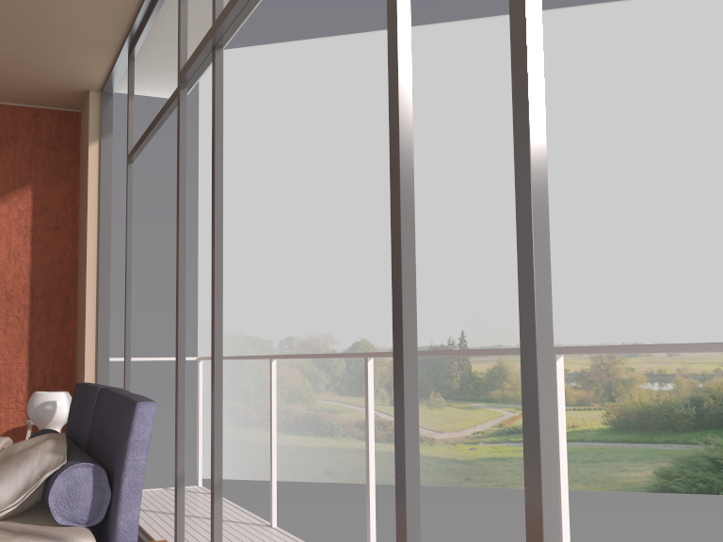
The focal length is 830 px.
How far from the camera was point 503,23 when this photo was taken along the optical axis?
22997mm

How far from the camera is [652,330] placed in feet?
69.7

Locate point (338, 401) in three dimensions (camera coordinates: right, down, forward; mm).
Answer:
(-644, 3619, 23116)

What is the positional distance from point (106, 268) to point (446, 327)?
1687 cm

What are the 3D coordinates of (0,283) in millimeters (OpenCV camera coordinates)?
(-2868, 101, 6543)

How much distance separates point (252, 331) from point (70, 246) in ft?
56.7

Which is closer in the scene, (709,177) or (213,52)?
(213,52)

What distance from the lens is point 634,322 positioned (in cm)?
2138

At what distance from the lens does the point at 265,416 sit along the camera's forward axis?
23.6m

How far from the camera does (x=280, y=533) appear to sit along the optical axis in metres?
4.71

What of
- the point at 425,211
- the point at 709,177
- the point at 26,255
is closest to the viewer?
the point at 26,255

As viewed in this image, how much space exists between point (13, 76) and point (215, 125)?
3375mm

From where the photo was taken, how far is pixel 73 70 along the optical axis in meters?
5.99

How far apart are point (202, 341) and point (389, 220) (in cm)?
651

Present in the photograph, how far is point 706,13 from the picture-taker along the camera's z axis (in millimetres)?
21689

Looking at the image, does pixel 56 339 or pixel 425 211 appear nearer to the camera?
pixel 56 339

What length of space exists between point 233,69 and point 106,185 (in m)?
19.4

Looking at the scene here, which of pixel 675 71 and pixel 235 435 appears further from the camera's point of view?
pixel 235 435

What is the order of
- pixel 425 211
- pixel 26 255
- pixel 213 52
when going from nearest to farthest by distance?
pixel 213 52 < pixel 26 255 < pixel 425 211

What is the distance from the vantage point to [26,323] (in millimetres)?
6594

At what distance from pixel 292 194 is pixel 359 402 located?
246 inches

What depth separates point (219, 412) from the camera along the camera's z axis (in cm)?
336

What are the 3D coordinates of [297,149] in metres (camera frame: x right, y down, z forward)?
(-1.84, -3.53, 24.16)
